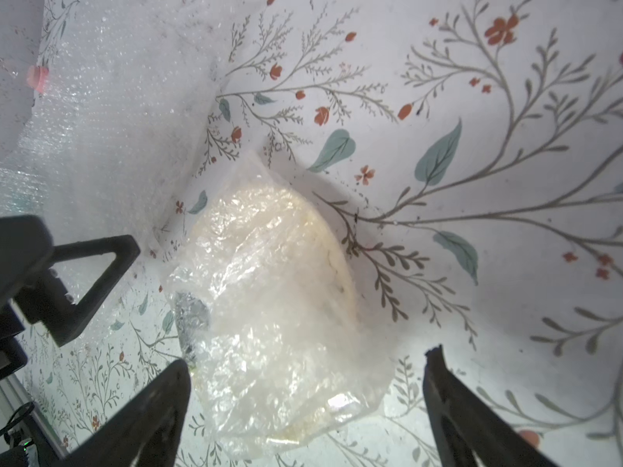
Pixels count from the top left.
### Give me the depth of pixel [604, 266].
105 millimeters.

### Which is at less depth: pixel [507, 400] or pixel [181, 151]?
Pixel [507, 400].

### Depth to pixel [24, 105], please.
519 millimeters.

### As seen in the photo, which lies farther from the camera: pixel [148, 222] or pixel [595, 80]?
Pixel [148, 222].

